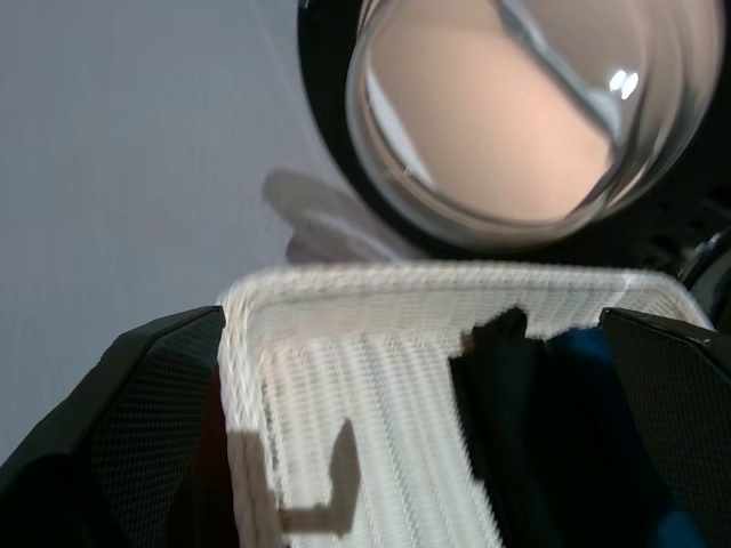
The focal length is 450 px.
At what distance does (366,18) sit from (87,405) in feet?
1.17

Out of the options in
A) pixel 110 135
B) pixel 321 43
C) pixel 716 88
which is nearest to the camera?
pixel 716 88

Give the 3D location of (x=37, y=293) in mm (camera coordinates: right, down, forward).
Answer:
(-461, 21, 633)

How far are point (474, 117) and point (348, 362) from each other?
8.60 inches

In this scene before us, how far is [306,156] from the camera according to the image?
88.8 centimetres

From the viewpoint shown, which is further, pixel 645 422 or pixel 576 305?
pixel 576 305

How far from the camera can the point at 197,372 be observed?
9.7 centimetres

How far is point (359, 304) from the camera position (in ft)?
1.02

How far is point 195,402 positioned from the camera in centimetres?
9.6

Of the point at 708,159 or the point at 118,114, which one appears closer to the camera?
the point at 708,159

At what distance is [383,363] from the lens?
33.6cm

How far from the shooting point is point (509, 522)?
0.961 feet

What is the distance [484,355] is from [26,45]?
105.4 cm

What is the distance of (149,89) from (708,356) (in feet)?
3.34

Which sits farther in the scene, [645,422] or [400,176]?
[400,176]

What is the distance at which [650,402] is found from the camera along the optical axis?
0.09m

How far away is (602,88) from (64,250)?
725 millimetres

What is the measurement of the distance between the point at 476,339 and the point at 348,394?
109 millimetres

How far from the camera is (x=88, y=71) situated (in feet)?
2.85

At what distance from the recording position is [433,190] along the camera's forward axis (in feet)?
1.26

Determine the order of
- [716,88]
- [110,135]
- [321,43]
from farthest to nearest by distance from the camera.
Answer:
[110,135] > [321,43] > [716,88]

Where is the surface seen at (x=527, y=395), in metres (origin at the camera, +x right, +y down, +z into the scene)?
(0.115, 0.081, 0.311)

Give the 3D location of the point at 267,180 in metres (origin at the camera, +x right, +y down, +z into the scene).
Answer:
(-0.174, -0.182, 0.834)
